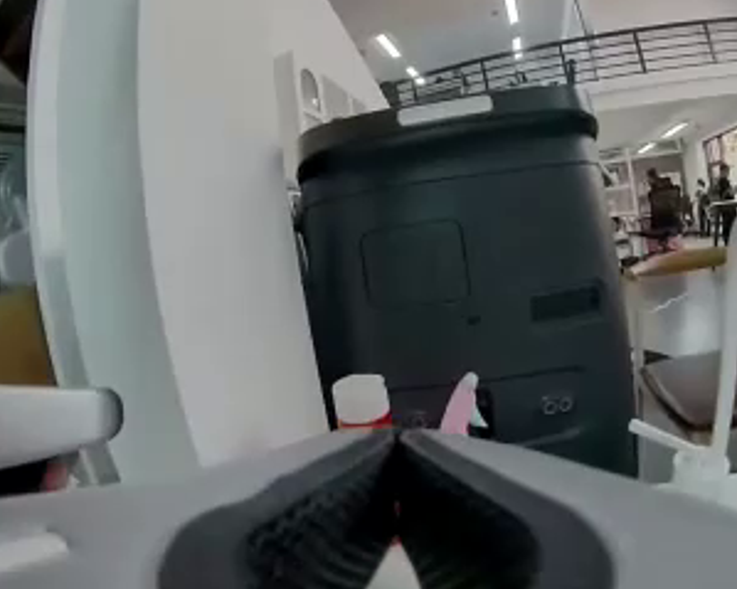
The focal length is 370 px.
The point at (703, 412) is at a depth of 569 mm.
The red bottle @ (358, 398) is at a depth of 404 mm.
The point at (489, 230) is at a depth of 525 mm.
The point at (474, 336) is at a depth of 552 mm.
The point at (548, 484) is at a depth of 73 mm.
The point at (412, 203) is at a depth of 540 mm.
